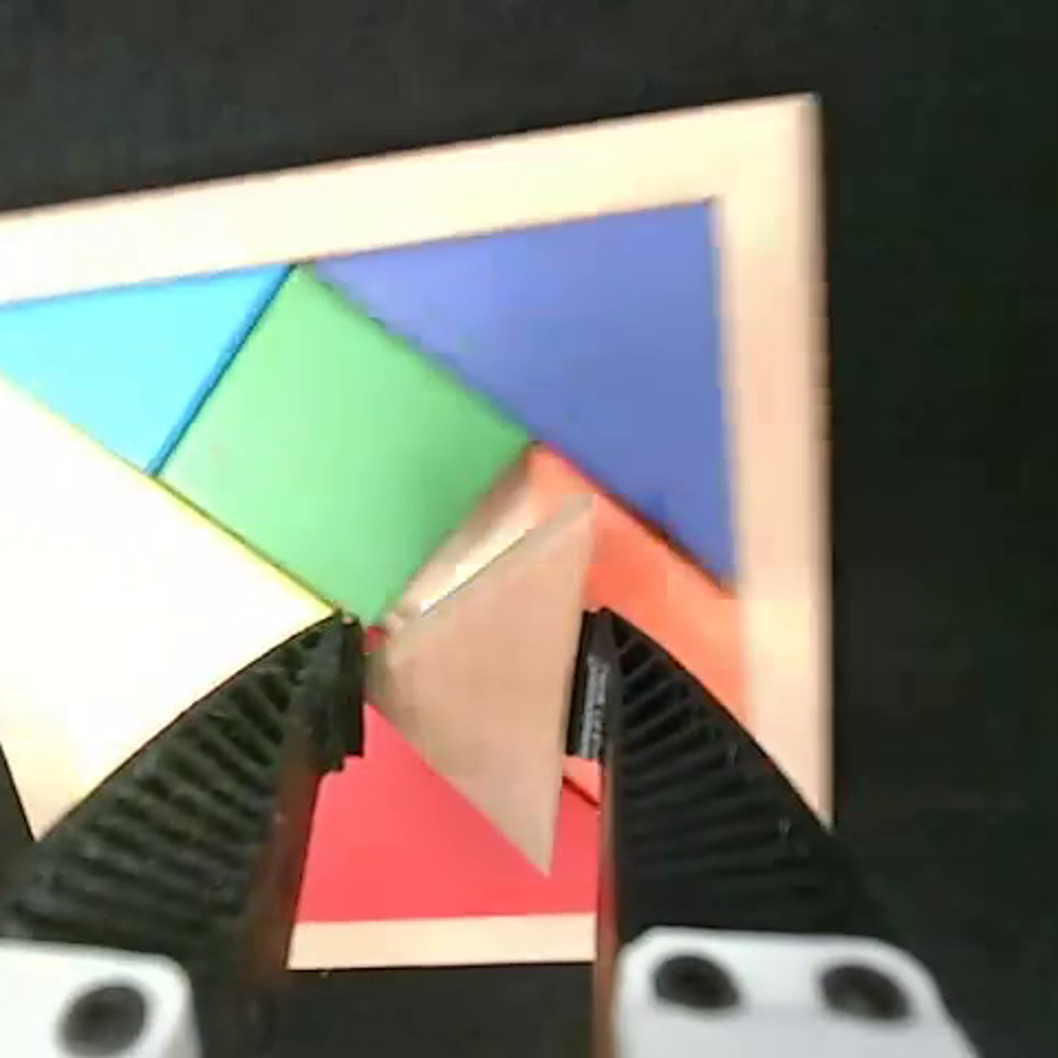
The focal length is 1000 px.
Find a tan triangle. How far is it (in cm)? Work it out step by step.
Location: (490, 717)
Opposite edges: (372, 660), (568, 684)
Apparent size = √((568 − 372)² + (684 − 660)²) = 197 px
Actual size ≈ 2.6 cm
Depth = focal length × actual size ÷ apparent size = 1000 × 2.6 ÷ 197 = 13.2 cm
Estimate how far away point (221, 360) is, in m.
0.138
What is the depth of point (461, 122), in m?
0.125
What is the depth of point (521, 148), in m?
0.124
